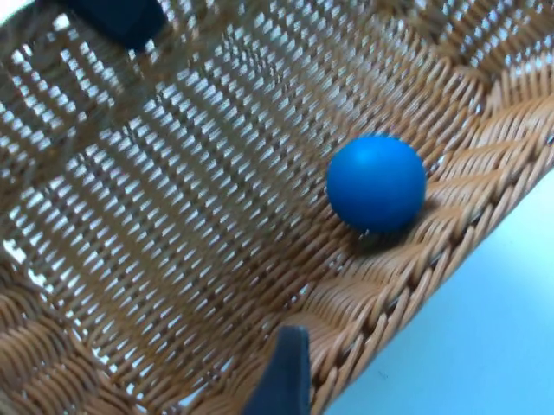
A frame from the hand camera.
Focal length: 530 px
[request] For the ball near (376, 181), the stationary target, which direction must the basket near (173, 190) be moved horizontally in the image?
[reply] right
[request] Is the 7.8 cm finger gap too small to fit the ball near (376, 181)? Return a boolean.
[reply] False
